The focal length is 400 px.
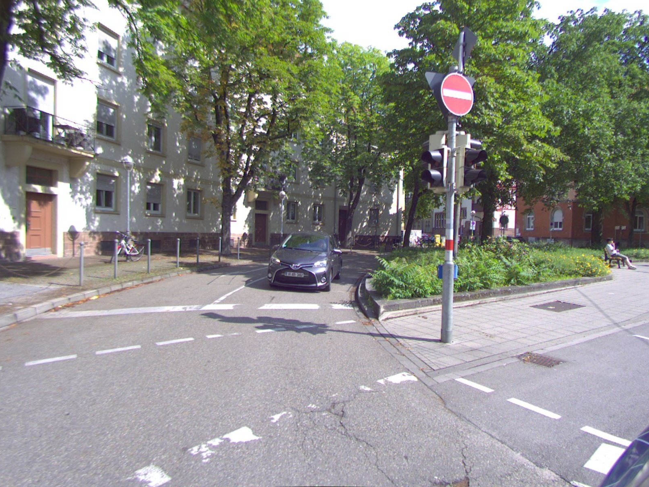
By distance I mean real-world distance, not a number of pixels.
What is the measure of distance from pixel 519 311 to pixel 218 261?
11.9 metres

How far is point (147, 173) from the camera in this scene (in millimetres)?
19836

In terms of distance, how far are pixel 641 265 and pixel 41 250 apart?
25066 mm

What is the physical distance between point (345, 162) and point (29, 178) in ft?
59.8

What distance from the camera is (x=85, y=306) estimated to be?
25.1ft

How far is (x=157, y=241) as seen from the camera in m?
20.8

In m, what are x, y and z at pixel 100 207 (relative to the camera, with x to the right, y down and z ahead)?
(-9.59, -1.46, 17.23)

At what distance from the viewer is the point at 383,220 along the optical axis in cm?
3808

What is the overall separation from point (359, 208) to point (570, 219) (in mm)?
24955

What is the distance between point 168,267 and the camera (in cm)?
1373

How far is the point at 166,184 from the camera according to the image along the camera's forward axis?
21135 millimetres

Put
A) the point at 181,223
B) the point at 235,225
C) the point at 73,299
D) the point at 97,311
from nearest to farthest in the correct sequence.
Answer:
the point at 97,311 < the point at 73,299 < the point at 181,223 < the point at 235,225

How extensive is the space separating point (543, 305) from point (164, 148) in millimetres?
18774

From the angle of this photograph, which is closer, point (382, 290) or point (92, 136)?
point (382, 290)

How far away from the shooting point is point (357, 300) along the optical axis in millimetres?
9063

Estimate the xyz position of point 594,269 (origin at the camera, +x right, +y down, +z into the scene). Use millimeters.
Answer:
(8588, 804, 12803)

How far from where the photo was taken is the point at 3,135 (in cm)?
1280

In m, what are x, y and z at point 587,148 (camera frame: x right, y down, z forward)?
(11.99, -4.14, 18.30)

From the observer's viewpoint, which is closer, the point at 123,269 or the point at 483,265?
the point at 483,265

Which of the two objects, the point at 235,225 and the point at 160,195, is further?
the point at 235,225

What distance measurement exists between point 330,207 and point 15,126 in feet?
77.1

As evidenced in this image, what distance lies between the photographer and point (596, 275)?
1252cm

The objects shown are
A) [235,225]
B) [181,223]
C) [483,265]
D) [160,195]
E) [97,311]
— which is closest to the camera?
[97,311]
